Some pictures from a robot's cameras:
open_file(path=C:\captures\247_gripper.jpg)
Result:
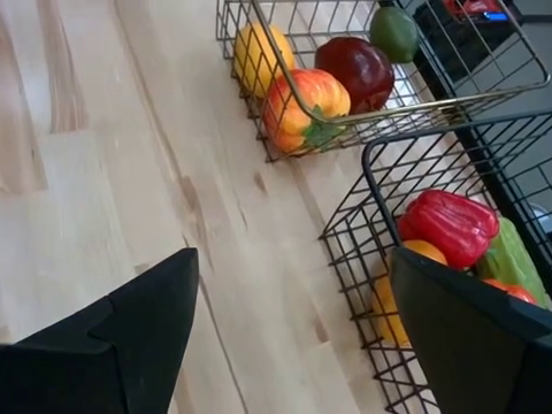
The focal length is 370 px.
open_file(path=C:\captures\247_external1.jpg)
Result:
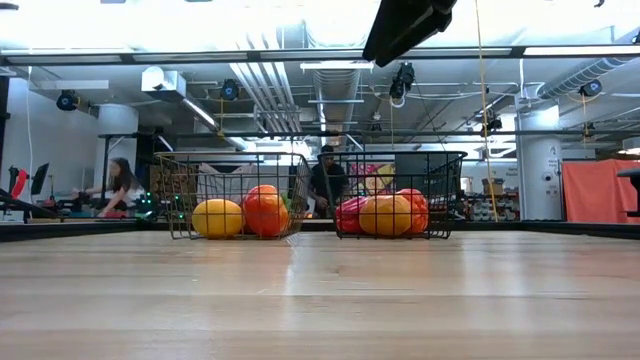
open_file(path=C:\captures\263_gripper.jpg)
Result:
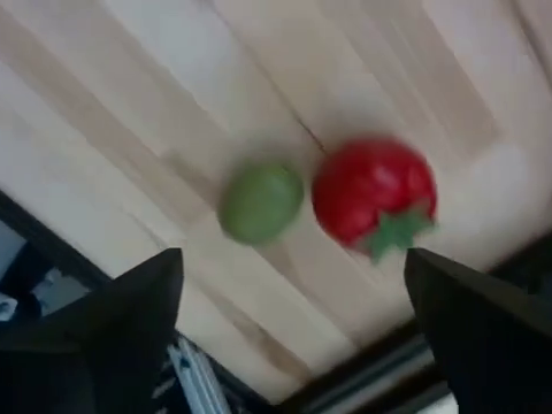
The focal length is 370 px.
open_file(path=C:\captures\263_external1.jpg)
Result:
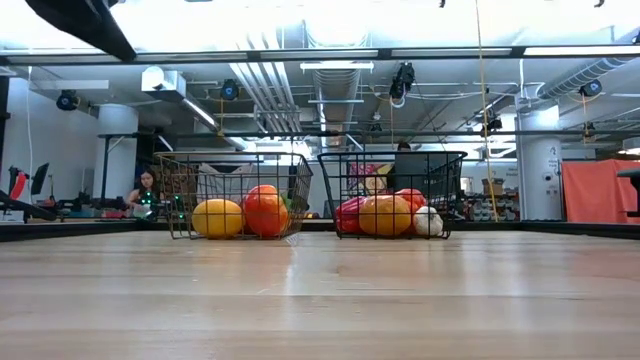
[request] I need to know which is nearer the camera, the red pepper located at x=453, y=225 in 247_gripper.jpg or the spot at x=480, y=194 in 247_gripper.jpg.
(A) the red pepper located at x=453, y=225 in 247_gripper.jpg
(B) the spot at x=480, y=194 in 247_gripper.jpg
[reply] (A)
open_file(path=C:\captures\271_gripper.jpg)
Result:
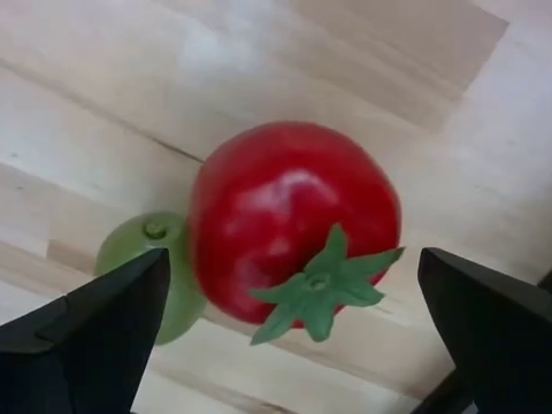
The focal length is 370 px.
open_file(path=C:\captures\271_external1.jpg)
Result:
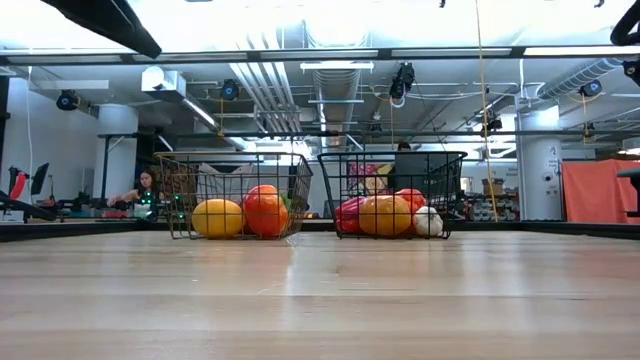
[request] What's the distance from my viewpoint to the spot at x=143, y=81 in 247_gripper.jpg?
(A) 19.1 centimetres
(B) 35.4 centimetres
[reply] (B)
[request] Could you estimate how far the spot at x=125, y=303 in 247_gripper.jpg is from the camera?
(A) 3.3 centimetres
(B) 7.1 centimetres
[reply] (B)
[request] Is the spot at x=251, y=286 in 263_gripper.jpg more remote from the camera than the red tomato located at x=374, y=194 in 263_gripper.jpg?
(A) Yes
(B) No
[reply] (A)
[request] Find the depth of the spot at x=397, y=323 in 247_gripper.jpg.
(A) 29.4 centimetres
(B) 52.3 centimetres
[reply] (A)
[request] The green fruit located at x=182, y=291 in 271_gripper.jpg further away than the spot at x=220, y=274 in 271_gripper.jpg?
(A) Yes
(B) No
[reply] (A)
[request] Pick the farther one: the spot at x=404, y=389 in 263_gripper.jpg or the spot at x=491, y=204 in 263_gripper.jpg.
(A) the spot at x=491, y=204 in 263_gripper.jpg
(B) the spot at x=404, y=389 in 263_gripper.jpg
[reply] (B)
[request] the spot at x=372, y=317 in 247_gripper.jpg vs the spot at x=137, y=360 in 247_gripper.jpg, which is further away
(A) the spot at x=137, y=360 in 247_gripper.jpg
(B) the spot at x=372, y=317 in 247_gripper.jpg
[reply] (B)
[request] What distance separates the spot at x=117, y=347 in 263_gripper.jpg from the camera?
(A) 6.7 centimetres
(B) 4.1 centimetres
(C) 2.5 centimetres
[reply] (A)
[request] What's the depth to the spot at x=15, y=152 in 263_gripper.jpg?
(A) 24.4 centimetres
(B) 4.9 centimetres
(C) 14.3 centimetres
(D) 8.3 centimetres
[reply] (A)
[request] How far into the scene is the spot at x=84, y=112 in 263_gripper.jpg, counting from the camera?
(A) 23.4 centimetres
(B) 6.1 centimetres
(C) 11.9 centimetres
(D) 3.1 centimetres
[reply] (A)
